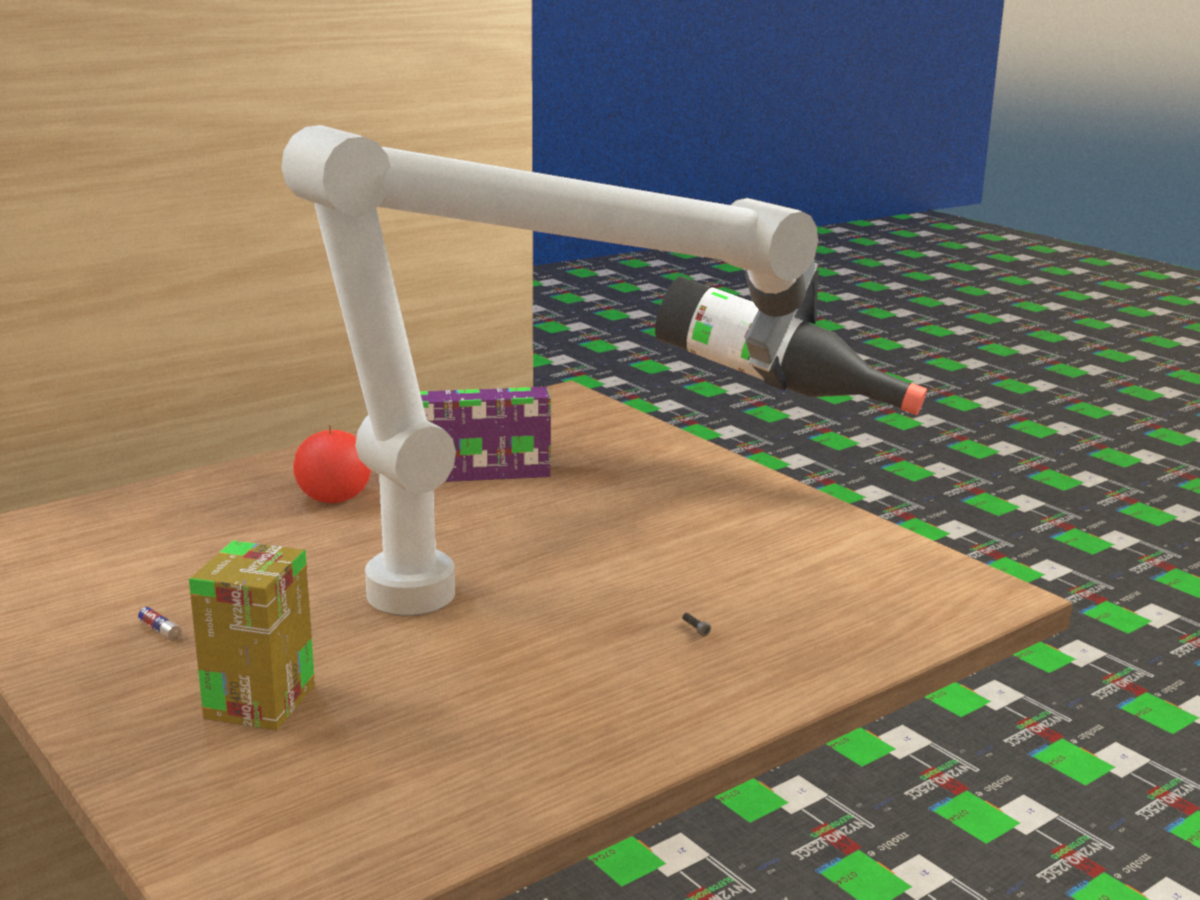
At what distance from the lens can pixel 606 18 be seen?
5136mm

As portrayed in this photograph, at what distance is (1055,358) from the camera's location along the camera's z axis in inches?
170.61

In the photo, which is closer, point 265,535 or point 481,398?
point 265,535

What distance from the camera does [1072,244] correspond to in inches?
226.39

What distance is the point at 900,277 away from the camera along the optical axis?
5.219 m

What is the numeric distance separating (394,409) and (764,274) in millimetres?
354

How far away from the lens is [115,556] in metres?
1.388

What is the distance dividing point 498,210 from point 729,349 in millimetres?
455

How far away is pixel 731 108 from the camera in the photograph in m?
5.562

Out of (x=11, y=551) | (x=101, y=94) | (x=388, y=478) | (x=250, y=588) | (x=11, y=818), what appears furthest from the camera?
(x=11, y=818)

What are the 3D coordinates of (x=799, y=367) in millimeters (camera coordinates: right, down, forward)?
(215, -89, 1525)

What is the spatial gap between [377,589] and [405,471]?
123 millimetres

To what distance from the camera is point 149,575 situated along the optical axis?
1351mm

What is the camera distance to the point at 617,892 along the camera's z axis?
6.565ft

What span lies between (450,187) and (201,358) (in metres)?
0.646

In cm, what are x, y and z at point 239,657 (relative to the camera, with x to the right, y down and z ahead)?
(-27.7, 15.9, 108.9)

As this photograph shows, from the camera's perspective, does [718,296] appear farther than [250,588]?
Yes
